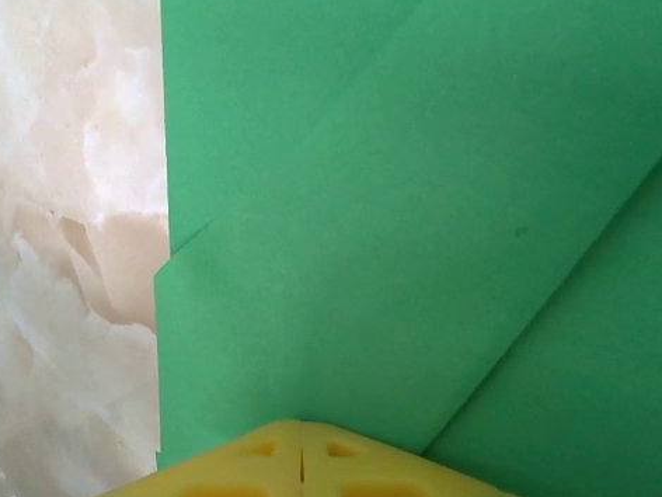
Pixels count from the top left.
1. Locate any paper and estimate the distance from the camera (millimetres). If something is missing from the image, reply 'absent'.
(x=445, y=176), 68 millimetres
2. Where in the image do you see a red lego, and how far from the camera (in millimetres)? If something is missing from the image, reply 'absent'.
absent
